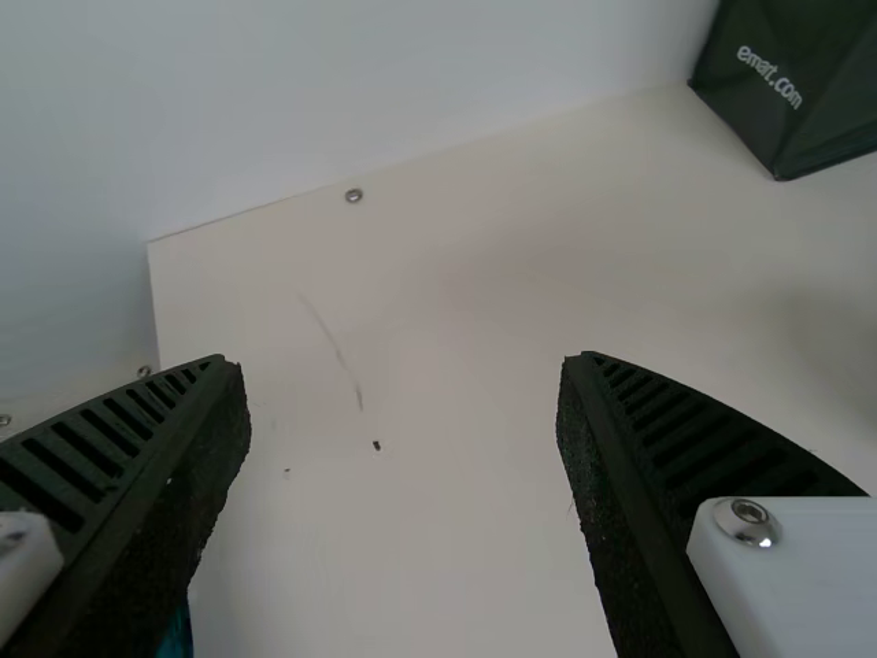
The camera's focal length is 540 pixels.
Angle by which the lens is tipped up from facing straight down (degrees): 27 degrees
